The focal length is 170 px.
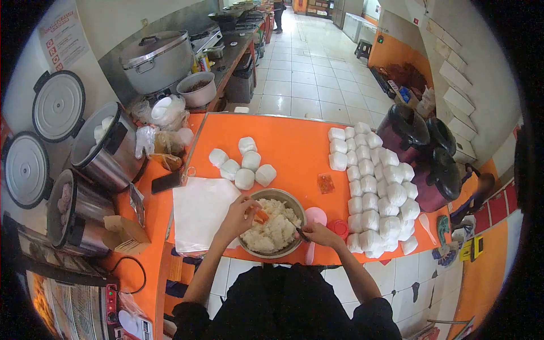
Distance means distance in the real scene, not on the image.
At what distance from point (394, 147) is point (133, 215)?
1196 mm

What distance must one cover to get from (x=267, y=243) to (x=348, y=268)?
257 mm

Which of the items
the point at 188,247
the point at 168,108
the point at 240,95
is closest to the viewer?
the point at 188,247

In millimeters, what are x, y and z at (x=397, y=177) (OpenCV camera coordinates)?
(505, 32, 502)

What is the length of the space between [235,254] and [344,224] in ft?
1.34

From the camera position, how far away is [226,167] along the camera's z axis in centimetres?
67.9

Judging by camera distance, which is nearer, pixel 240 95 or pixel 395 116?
pixel 395 116

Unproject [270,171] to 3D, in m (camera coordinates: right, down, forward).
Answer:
(0.031, 0.009, 0.673)

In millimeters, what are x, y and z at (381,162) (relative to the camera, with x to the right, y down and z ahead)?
(468, -26, 569)

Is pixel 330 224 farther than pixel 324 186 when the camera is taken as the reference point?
No

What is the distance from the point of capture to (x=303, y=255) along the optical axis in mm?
530

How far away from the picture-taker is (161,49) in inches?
26.44

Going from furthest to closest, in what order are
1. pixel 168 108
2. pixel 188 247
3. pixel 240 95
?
pixel 240 95 → pixel 168 108 → pixel 188 247

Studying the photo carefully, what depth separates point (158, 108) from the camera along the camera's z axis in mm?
677

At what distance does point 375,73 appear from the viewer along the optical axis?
251.7 centimetres

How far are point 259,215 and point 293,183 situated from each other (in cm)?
26.4

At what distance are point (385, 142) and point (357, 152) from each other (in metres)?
0.15

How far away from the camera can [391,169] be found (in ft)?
1.69

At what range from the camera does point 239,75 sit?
5.597 feet

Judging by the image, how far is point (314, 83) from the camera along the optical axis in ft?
7.57

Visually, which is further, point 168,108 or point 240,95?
point 240,95

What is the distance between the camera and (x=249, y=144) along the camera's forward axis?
2.363 feet

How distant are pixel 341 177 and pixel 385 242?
0.34 metres
